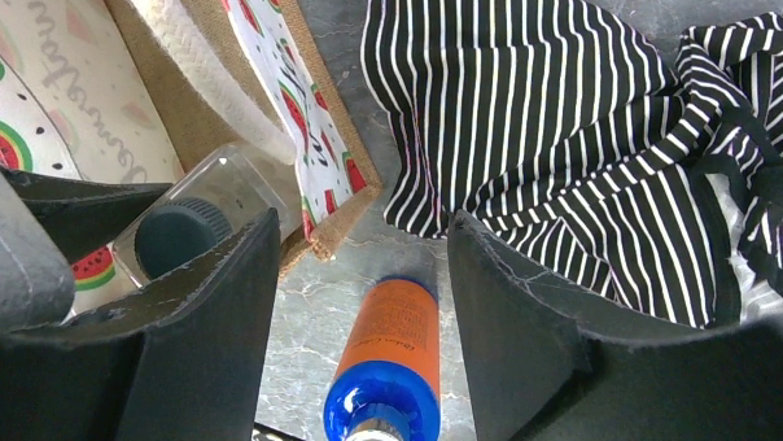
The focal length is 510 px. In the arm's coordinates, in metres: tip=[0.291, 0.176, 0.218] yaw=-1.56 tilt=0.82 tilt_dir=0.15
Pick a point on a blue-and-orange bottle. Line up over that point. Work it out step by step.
Blue-and-orange bottle: at (384, 396)
Where the gripper would land: (405, 171)
Error right in the picture ≈ -0.001 m
Error up in the picture ≈ -0.094 m
Picture right, in the arm's axes = (cos(yaw), sin(yaw)) = (cos(-1.56), sin(-1.56)) = (0.011, -1.000)
Picture up, in the arm's axes = (-sin(yaw), cos(yaw)) = (1.000, 0.011)
Move = error right × picture right + error up × picture up = -0.001 × (0.011, -1.000) + (-0.094) × (1.000, 0.011) = (-0.094, 0.000) m
New position = tip + move = (0.291, 0.176) + (-0.094, 0.000) = (0.197, 0.176) m
Distance to move = √((-0.094)² + 0.000²) = 0.094 m
Lined up already (within 0.02 m)? 0.094 ≥ 0.02, so no
